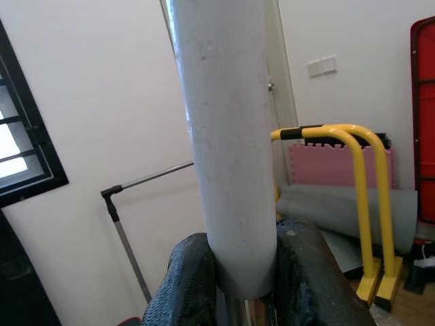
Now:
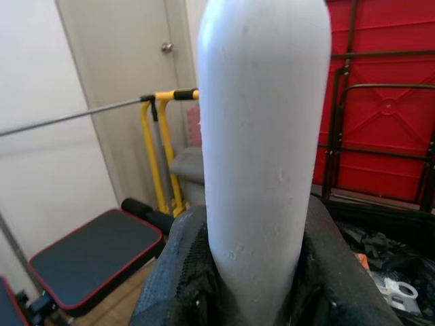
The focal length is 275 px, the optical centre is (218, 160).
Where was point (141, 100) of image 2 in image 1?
hidden
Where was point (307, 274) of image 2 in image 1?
on the gripper
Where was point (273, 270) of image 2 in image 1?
moved
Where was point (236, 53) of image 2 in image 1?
moved
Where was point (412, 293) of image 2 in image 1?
out of view
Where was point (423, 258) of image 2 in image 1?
out of view
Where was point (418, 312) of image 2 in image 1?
out of view
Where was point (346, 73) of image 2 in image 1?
out of view
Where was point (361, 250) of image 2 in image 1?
out of view
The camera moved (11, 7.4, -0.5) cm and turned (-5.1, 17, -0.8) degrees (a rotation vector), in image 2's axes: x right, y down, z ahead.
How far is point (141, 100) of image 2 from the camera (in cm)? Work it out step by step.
Same point in image 1: hidden, so can't triangulate
Estimated depth ≈ 107.6 cm
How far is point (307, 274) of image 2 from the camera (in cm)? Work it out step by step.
Same point in image 1: it moves with the camera, so can't triangulate
Estimated depth ≈ 6.0 cm
